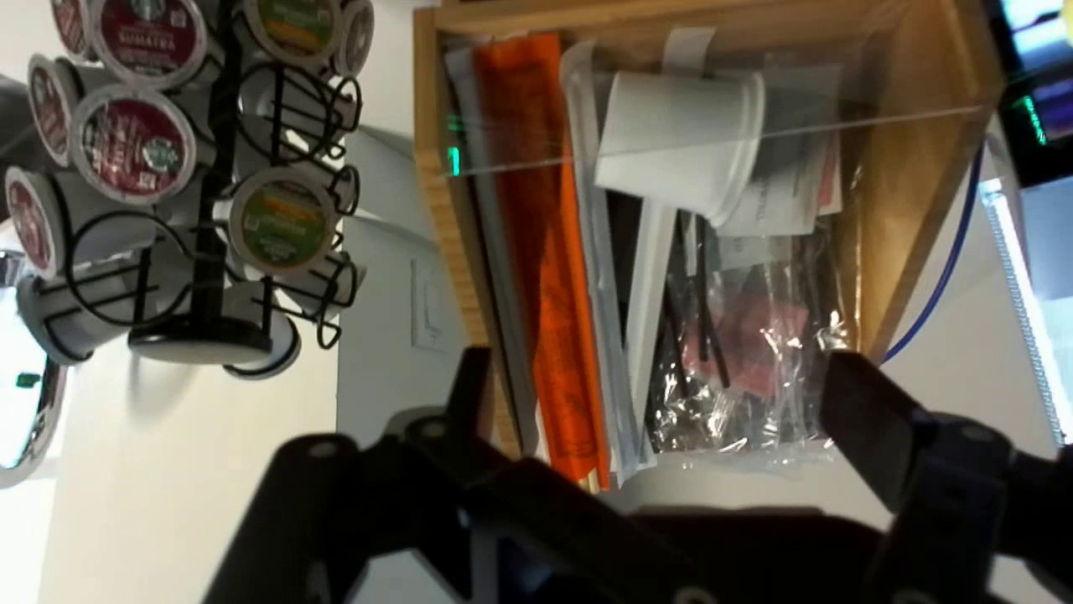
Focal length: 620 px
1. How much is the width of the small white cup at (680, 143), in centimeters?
4.5
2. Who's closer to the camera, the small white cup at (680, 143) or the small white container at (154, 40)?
small white cup
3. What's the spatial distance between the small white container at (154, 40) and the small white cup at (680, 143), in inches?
9.9
